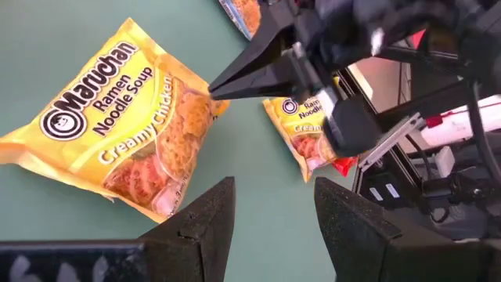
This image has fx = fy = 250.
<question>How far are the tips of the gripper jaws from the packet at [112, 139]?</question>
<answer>approx. 12.0 cm</answer>
